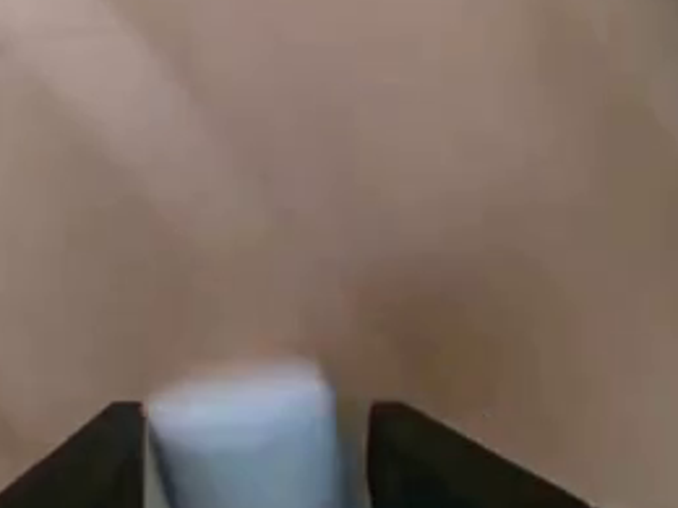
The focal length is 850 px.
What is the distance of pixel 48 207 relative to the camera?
109mm

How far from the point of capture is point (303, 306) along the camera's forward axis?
0.386 feet

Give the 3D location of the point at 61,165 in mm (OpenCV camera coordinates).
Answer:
(-37, -12, 109)

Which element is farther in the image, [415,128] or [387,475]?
[415,128]

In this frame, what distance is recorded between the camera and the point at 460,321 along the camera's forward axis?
4.84 inches

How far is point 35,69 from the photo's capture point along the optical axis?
0.352ft

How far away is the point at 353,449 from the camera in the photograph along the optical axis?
120 mm

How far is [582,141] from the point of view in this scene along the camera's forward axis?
12.5 centimetres

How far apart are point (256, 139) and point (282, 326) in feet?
0.085

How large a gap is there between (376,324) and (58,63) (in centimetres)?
5.6

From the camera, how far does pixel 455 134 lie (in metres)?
0.121

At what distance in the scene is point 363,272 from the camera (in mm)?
119

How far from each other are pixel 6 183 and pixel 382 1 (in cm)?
5.6

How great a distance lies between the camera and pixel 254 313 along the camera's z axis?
0.116 m

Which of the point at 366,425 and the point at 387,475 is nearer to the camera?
the point at 387,475

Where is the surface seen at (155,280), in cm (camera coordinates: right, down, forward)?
(-2.5, 0.4, 11.3)

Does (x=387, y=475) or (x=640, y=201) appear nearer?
(x=387, y=475)

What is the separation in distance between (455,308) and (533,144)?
0.025m

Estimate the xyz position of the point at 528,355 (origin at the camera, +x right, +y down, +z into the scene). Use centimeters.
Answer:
(2.6, 1.5, 12.6)
